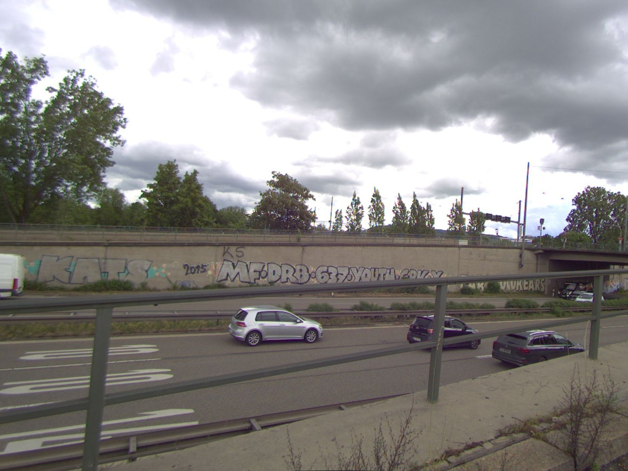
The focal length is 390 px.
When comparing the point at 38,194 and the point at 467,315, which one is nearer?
the point at 467,315

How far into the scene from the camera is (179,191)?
39.9 m

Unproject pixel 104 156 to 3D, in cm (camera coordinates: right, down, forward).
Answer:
(-2041, -738, 3942)

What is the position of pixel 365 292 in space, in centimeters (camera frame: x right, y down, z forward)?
(514, 539, 3794)

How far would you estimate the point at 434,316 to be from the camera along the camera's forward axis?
81.7 ft

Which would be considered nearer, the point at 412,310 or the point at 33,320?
the point at 33,320

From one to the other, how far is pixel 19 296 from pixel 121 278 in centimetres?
735

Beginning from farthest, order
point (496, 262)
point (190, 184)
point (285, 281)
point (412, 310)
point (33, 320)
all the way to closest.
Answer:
point (496, 262) > point (190, 184) > point (285, 281) > point (412, 310) > point (33, 320)

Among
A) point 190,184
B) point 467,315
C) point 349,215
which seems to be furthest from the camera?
point 349,215

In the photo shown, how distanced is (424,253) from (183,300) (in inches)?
1131

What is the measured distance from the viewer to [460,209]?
63.5m

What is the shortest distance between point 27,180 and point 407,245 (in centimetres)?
3897

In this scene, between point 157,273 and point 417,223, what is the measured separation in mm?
45882

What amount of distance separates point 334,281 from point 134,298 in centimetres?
1879

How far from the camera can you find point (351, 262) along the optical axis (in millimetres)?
40064

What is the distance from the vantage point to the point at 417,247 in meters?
44.3

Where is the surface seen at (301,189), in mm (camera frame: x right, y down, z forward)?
(-1405, -5304, 46578)

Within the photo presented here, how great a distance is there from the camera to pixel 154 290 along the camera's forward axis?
29.6m

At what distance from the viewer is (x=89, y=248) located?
96.5 ft

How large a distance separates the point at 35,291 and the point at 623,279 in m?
92.8

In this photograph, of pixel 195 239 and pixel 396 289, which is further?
pixel 396 289

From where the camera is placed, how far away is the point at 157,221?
4157cm

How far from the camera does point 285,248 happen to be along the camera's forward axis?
3639cm
